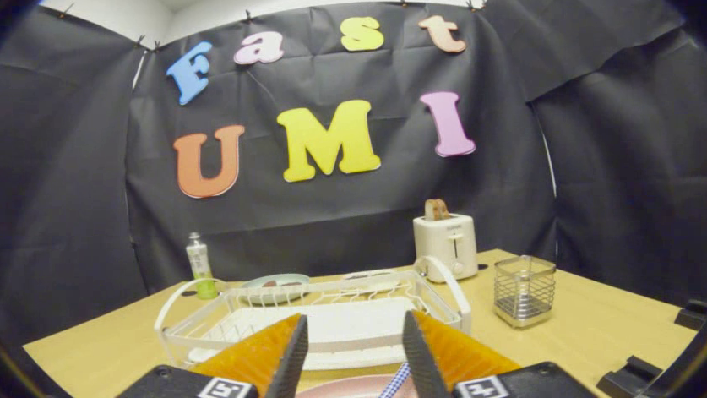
Input: Check whether the distance from the camera to the spot at [269, 94] exceeds 80in.
1) No 2) Yes
Output: 1
Input: Give an estimate of the distance between the spot at [416, 49] and the spot at [572, 176].
1) 35in 2) 158in 3) 74in 4) 337in
Output: 1
Input: the spot at [186, 116] vs the spot at [572, 176], which is further away
1) the spot at [572, 176] 2) the spot at [186, 116]
Output: 2
Input: Estimate the real-world distance between the spot at [473, 110] and the spot at [199, 92].
1) 14in 2) 45in 3) 7in 4) 25in
Output: 2
Input: what's the real distance the spot at [269, 94] to the spot at [186, 116]
1) 8in 2) 56in 3) 15in 4) 29in
Output: 3
Input: depth from camera for the spot at [416, 49]
1) 39in 2) 68in
Output: 1
Input: At what distance from the camera does the spot at [199, 92] appear?
1) 37in 2) 17in
Output: 1
